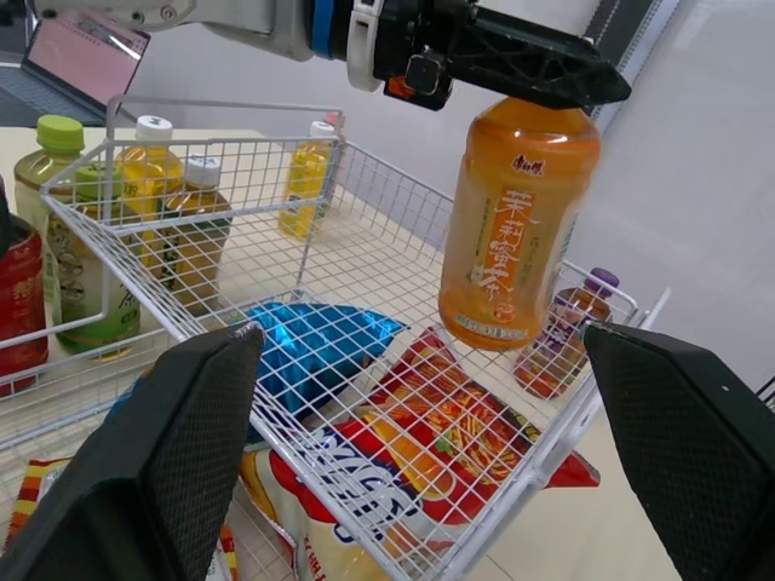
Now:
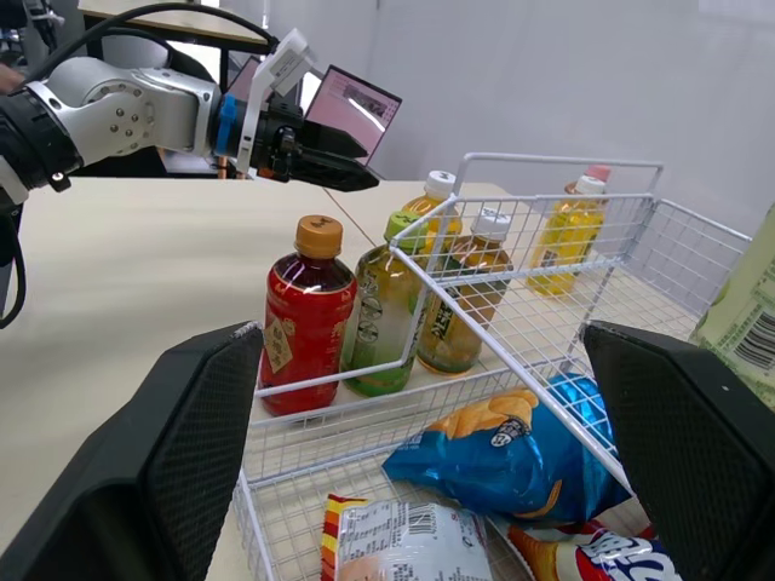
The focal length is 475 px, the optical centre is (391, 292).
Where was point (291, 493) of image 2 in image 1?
out of view
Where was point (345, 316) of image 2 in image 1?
[29, 275]
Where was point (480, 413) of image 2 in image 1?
hidden
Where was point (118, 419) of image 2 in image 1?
on the gripper
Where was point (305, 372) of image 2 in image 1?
out of view
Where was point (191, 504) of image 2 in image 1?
on the gripper
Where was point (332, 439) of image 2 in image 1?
[42, 407]
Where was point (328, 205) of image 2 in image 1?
hidden
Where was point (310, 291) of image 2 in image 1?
out of view
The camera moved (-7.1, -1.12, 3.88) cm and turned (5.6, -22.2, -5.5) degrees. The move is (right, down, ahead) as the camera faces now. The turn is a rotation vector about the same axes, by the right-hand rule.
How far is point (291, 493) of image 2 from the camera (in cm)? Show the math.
Same point in image 1: out of view, so can't triangulate
Depth ≈ 32.4 cm
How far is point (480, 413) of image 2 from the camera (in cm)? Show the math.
Same point in image 1: hidden, so can't triangulate
Depth ≈ 30.1 cm
